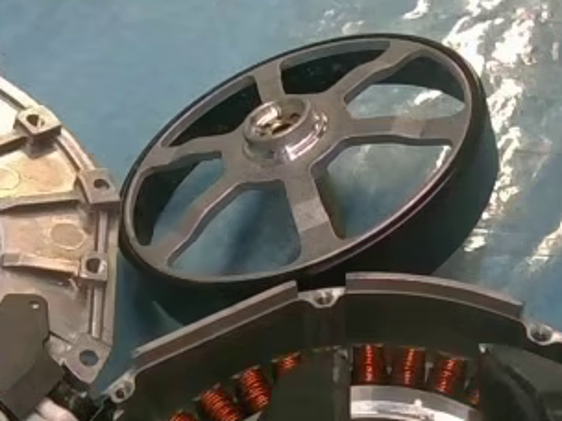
Point x=232, y=388 is at a depth of 12.0 cm.
Point x=313, y=19 is at a depth of 26.5 cm.
Point x=48, y=146 is at a depth of 15.3 cm.
Point x=392, y=277 is at a depth of 12.1 cm.
Point x=405, y=255 is at a depth of 14.1 cm.
Point x=93, y=242 is at a depth of 14.0 cm.
